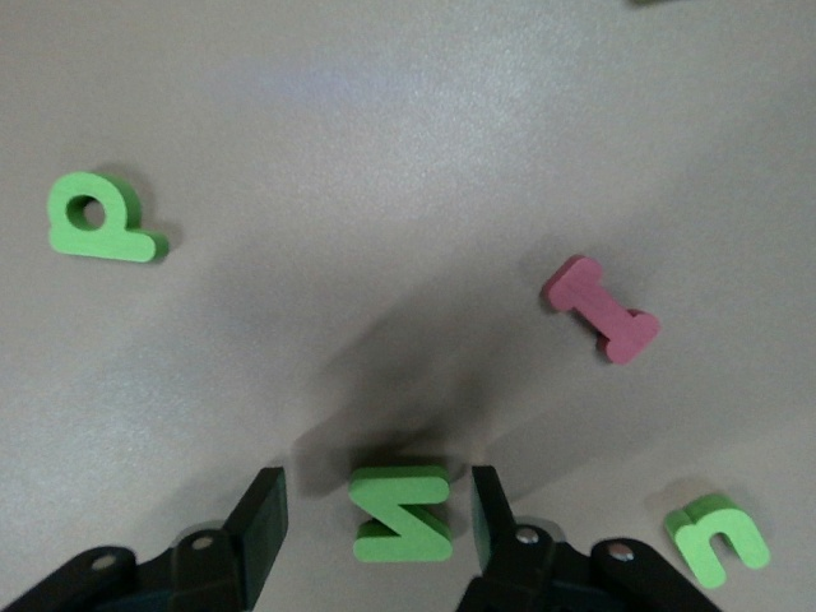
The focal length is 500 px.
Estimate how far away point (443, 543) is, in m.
0.156
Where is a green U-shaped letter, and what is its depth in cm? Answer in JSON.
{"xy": [709, 515], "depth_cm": 15.0}
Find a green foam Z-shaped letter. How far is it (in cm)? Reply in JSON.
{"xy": [404, 514], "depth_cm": 15.5}
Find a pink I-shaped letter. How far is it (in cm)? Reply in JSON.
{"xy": [602, 310], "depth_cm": 14.0}
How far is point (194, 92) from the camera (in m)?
0.141
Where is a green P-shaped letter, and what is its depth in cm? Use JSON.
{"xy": [97, 221], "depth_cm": 15.0}
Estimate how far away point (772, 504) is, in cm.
15.6
